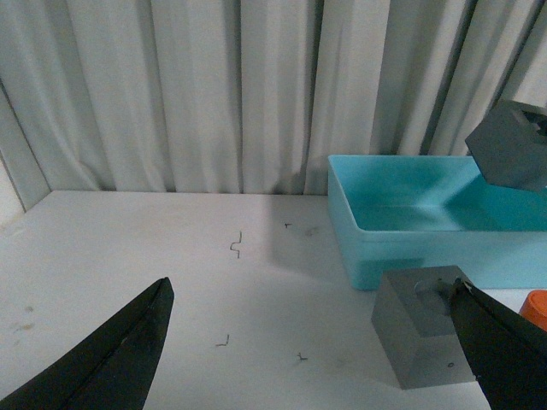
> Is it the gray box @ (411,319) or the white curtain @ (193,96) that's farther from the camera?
The white curtain
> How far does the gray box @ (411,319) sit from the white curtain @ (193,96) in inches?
17.7 in
